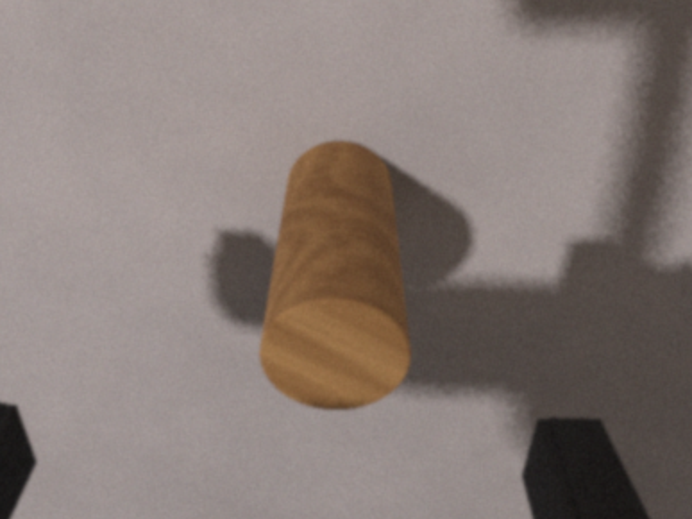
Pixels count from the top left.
Query: Work out how far the cylinder at <337, 283> is from the camera's viewpoint. In metres, please. Leave out the unit.
Result: 0.138
Query: How far does the camera sit from point <476, 484>? In metres, please. Leave out the unit.
Result: 0.290
Query: How far away from the viewer does point <335, 63> sit? In metres, please. Leave out the unit.
Result: 0.182
